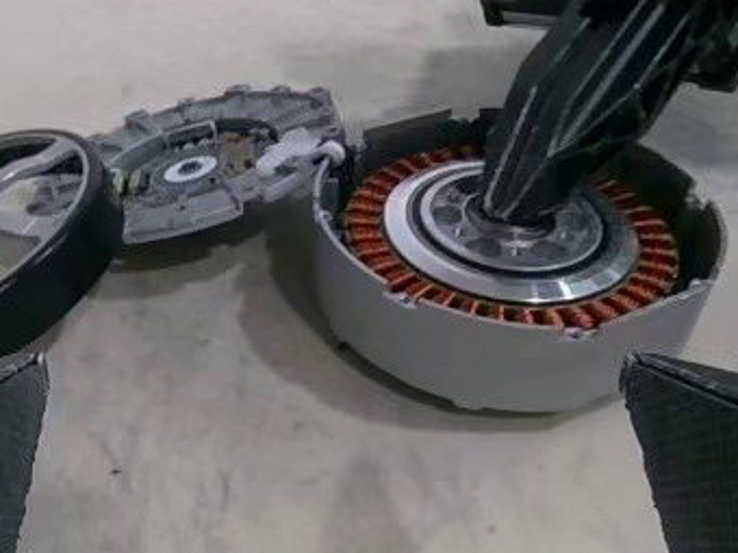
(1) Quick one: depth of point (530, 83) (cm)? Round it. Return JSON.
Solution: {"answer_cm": 21}
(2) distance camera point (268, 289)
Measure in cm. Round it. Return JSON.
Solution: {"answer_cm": 22}
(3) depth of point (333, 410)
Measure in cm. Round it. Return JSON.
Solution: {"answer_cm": 19}
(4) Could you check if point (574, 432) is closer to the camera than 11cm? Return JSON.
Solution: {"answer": false}
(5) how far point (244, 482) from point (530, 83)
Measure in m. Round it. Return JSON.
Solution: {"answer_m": 0.11}
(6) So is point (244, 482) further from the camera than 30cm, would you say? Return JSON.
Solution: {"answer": false}
